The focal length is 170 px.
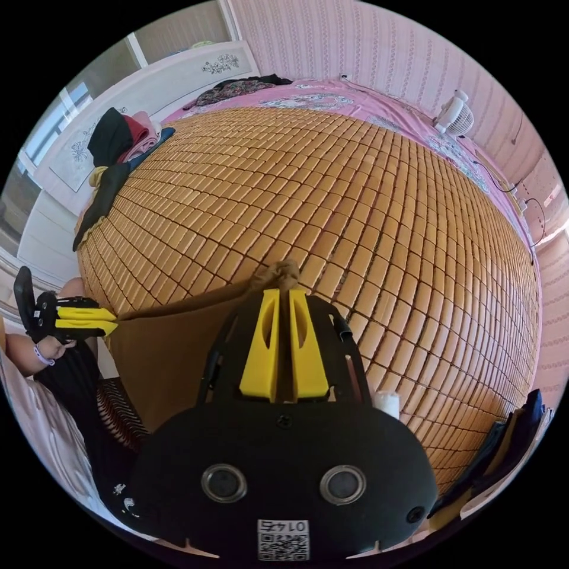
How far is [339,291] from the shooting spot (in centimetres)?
19.8

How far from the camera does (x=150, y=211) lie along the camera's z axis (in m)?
0.279

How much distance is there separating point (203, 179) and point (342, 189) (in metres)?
0.284

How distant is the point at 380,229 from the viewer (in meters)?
0.219

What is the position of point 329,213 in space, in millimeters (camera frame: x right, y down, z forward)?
(66, -117, 232)

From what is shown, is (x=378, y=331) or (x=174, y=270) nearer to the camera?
(x=378, y=331)

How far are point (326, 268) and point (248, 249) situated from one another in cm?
11.0

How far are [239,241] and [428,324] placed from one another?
29.3cm

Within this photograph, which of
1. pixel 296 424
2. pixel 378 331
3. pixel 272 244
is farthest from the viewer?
pixel 272 244

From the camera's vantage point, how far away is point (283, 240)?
22.5 cm

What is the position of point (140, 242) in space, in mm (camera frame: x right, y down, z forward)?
(-294, -98, 257)

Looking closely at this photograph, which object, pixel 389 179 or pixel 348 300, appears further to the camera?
pixel 389 179

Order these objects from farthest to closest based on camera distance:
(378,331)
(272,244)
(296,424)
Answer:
(272,244)
(378,331)
(296,424)

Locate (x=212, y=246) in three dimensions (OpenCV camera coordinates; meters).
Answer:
(-0.110, -0.066, 0.234)

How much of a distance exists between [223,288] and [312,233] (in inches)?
5.58

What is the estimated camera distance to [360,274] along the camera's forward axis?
0.201m

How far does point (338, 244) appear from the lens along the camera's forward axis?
21.6cm

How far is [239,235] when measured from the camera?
235mm

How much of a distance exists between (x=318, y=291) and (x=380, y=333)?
0.093 metres

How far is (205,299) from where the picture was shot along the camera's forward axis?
0.674 ft

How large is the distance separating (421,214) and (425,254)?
88 mm

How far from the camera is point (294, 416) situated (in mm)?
45

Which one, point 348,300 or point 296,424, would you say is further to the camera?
point 348,300
